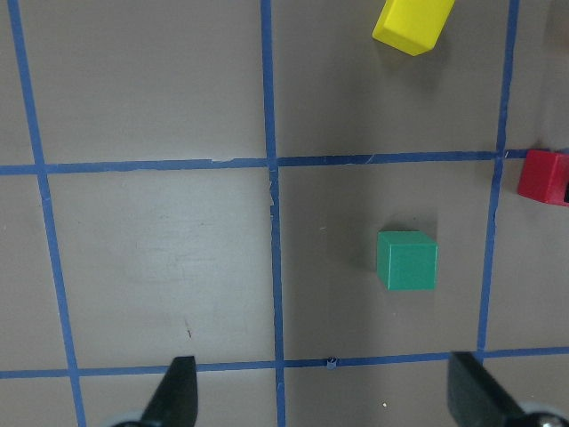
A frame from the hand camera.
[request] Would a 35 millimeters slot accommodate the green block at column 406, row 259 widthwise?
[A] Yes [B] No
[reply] [B] No
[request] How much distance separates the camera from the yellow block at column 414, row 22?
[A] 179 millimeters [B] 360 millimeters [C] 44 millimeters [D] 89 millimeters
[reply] [B] 360 millimeters
